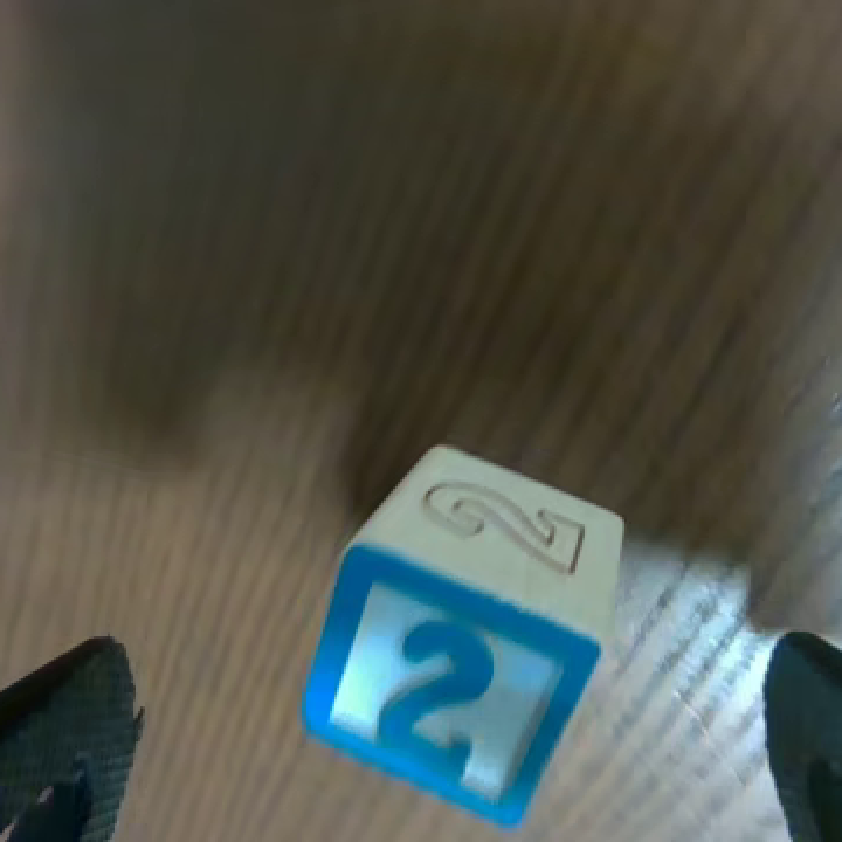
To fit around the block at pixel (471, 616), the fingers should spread 2.8 cm.
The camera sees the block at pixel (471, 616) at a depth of 7.9 cm.
